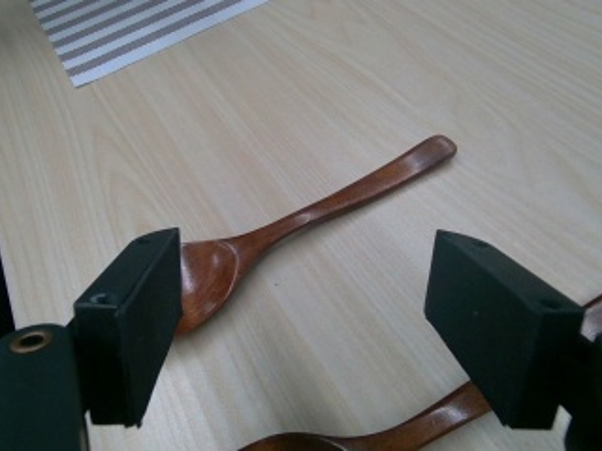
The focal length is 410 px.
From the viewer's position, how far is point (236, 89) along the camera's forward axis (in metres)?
0.248

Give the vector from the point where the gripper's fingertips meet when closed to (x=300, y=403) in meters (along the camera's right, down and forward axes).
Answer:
(0.001, 0.058, 0.035)

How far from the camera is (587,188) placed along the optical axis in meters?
0.192

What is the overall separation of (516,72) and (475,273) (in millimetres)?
198

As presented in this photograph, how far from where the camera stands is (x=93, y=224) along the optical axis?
197mm

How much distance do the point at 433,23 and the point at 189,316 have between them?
0.785 feet

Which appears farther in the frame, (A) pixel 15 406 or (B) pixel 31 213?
(B) pixel 31 213

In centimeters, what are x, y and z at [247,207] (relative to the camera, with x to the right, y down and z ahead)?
(-2.6, -0.9, 19.7)

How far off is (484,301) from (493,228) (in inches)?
4.38

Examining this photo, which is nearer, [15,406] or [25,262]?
[15,406]

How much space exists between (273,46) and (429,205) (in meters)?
0.155

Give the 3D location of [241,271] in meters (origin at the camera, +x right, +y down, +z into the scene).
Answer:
(-0.025, 0.019, 0.167)

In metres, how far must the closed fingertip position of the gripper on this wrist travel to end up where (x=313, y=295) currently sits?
0.062

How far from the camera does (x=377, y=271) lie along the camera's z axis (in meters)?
0.175

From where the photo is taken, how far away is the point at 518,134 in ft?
0.699

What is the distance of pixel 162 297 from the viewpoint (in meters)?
0.085

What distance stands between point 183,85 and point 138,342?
0.713ft

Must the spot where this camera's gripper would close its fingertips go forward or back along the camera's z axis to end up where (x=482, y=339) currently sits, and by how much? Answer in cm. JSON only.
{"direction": "back", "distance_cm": 2.9}

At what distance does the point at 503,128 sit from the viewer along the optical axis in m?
0.215

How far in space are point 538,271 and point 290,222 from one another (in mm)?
102

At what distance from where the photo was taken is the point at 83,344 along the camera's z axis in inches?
2.59

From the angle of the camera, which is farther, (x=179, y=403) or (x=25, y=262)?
(x=25, y=262)

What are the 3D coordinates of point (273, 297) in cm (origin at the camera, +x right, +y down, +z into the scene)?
(-1.2, 3.0, 17.1)

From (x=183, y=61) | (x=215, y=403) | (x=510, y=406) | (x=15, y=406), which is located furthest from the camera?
(x=183, y=61)

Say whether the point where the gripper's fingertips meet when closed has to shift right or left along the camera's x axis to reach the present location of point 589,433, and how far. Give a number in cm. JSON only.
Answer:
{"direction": "right", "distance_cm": 4.5}

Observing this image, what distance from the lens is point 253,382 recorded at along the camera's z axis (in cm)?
15.2

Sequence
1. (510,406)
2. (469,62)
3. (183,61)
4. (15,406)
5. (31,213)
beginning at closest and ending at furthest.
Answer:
(15,406) → (510,406) → (31,213) → (469,62) → (183,61)
